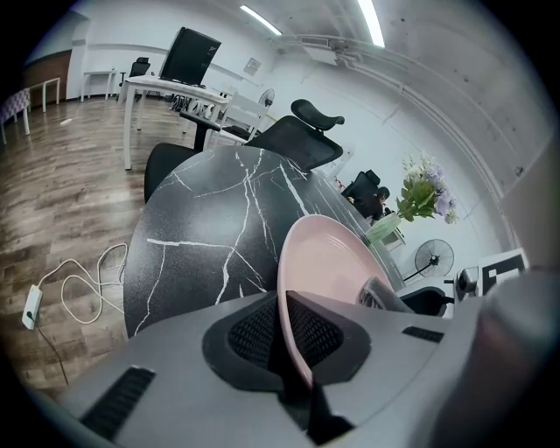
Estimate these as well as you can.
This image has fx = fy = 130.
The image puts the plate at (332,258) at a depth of 0.18 m.
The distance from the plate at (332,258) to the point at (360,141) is 3.14 m.
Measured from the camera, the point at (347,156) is 2.34 m away.
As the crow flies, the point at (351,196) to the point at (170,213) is 2.62 m.
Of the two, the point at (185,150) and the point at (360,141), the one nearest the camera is the point at (185,150).
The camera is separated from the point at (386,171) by 2.03 m.
